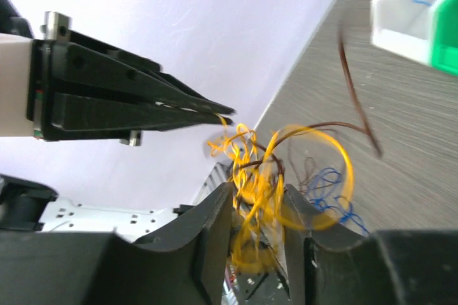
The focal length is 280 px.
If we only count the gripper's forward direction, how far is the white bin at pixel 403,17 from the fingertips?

About 34.1 centimetres.

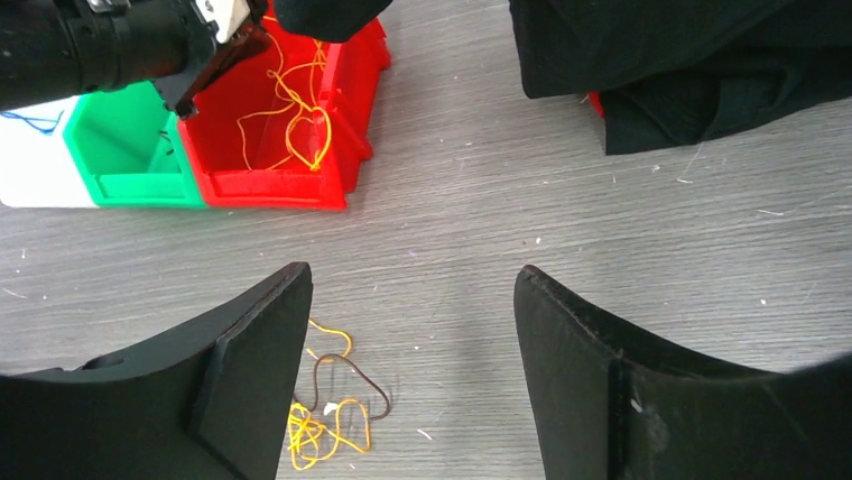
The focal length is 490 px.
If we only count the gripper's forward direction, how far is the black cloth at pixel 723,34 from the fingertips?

About 10.5 centimetres.

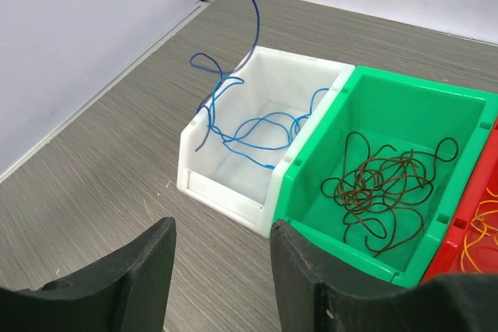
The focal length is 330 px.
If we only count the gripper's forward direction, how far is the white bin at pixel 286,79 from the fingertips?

About 25.1 centimetres.

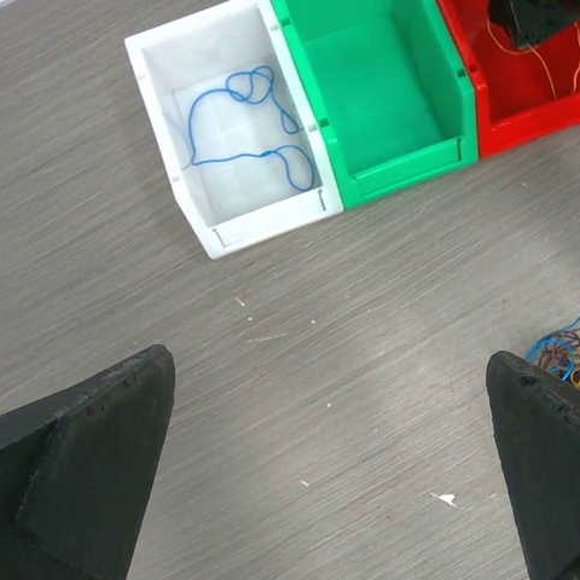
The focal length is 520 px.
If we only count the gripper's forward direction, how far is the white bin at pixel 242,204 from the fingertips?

About 28.3 centimetres.

